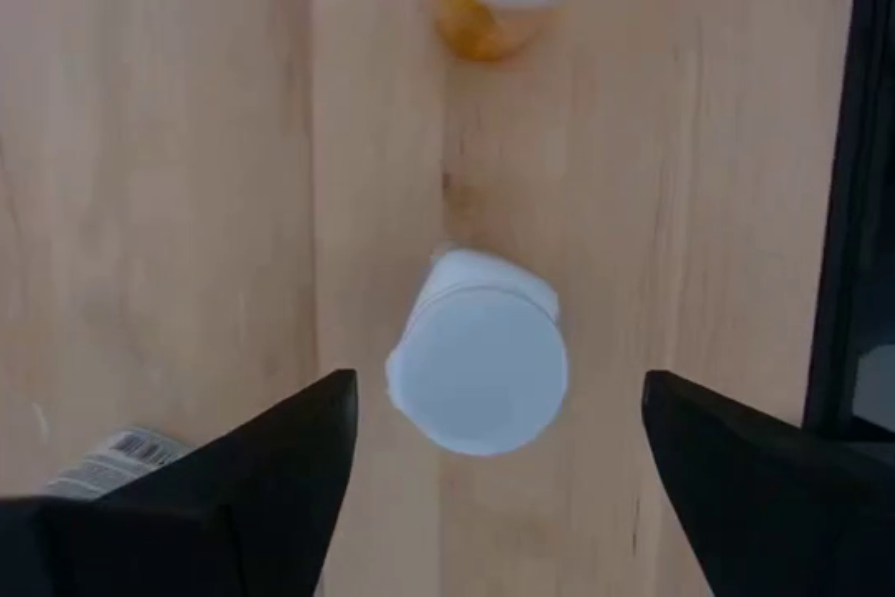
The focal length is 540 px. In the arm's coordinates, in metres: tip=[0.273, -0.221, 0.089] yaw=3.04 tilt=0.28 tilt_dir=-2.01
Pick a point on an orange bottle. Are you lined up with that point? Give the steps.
Orange bottle: pixel (486, 27)
Spot straight below the gripper: (460, 330)
Gap right in the image ≈ 0.007 m
Gap up in the image ≈ 0.107 m
Image right, in the arm's axes = (cos(yaw), sin(yaw)) = (cos(3.04), sin(3.04)) = (-0.995, 0.101)
Image up, in the arm's axes = (-sin(yaw), cos(yaw)) = (-0.101, -0.995)
Move = gap right × image right + gap up × image up = 0.007 × (-0.995, 0.101) + 0.107 × (-0.101, -0.995) = (-0.018, -0.106) m
New position = tip + move = (0.273, -0.221) + (-0.018, -0.106) = (0.255, -0.327) m
Distance to move = √((-0.018)² + (-0.106)²) = 0.108 m
Lined up (within 0.02 m)? 0.108 ≥ 0.02, so no
